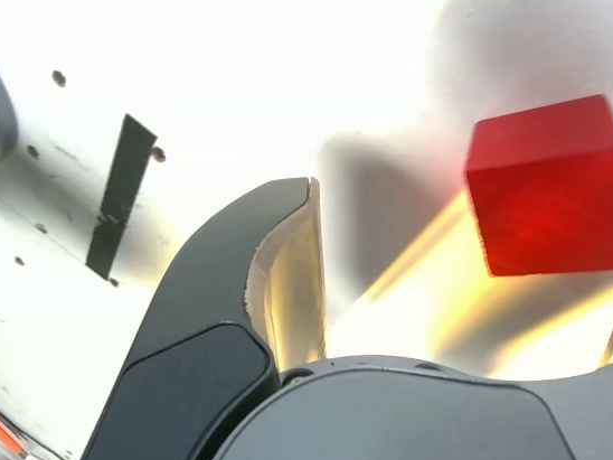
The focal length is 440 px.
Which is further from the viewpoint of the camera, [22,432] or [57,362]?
[22,432]

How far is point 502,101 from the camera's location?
5.86 inches

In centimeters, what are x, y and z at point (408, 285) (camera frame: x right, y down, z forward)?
(5.0, 2.7, 21.2)

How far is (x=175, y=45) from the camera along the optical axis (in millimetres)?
188

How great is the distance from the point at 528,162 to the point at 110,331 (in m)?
0.352

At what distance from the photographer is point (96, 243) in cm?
30.0

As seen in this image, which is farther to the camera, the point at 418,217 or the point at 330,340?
the point at 330,340

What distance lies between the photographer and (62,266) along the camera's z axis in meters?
0.338

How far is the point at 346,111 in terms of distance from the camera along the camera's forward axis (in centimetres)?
17.4

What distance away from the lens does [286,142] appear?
19.4cm

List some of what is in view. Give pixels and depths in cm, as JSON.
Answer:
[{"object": "strip", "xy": [120, 195], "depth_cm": 26.0}, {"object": "red cube", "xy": [547, 185], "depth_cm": 11.9}]

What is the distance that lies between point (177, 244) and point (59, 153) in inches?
3.47

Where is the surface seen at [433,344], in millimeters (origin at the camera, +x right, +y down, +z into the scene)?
(67, 60, 228)

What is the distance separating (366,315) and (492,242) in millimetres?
112

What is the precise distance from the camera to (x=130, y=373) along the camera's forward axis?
0.070 metres

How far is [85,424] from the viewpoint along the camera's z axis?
53.6cm

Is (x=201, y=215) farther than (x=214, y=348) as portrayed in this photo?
Yes

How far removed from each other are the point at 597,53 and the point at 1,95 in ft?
0.939
